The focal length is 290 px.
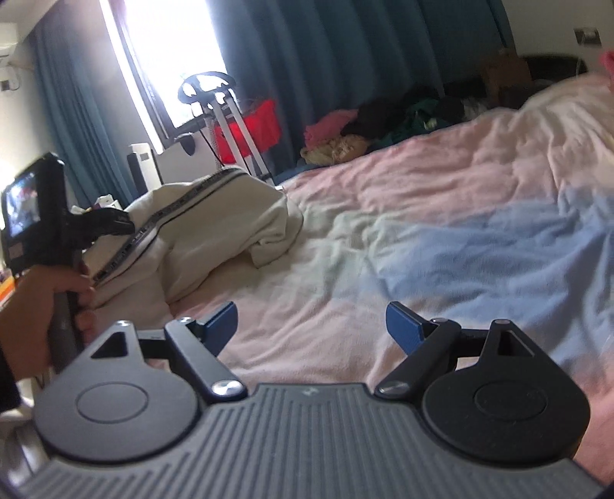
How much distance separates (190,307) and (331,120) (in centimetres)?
124.6

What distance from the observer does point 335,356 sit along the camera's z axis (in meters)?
0.224

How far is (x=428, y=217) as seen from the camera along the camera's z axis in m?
0.345

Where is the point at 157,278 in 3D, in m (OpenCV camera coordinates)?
(-0.224, 0.054, 0.366)

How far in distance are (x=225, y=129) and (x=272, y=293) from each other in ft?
2.958

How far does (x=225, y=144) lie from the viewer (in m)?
1.160

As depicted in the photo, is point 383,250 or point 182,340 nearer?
point 182,340

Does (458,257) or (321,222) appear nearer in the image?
(458,257)

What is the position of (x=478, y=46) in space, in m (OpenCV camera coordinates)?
(1.011, -1.194, 1.238)

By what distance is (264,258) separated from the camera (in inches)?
15.29

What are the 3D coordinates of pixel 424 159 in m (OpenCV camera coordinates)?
(0.193, -0.143, 0.461)

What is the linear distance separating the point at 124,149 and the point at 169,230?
65.77 inches

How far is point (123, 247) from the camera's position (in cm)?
34.5

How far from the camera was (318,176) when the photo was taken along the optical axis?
55.0 cm

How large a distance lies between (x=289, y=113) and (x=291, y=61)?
11.90 inches

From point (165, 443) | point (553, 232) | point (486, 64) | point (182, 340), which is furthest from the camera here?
point (486, 64)

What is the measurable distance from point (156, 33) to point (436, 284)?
82.23 inches

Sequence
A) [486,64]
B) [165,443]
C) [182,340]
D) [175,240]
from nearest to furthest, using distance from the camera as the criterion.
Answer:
[165,443]
[182,340]
[175,240]
[486,64]

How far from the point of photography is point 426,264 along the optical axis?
0.910ft

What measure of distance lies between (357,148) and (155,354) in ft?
3.801

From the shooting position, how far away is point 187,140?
5.180 feet

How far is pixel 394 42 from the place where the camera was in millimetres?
1255

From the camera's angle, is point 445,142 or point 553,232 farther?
point 445,142
